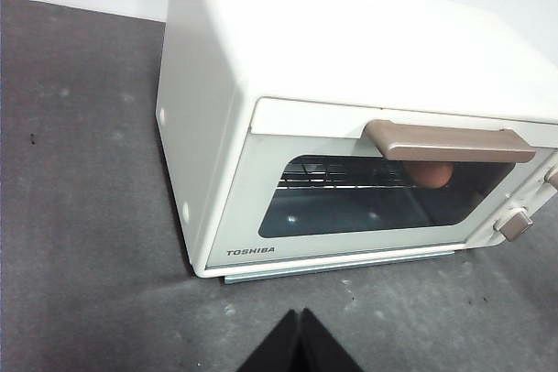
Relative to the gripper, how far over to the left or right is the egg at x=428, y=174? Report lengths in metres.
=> 0.099 metres to the right
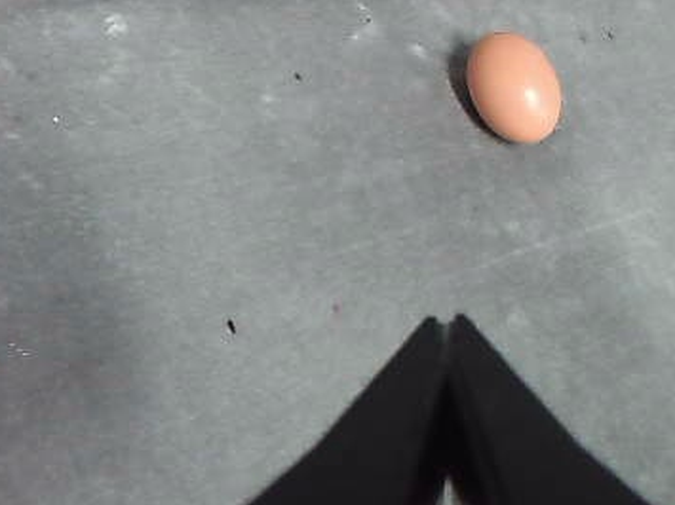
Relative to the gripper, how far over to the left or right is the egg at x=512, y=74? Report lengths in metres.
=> 0.031 metres to the right
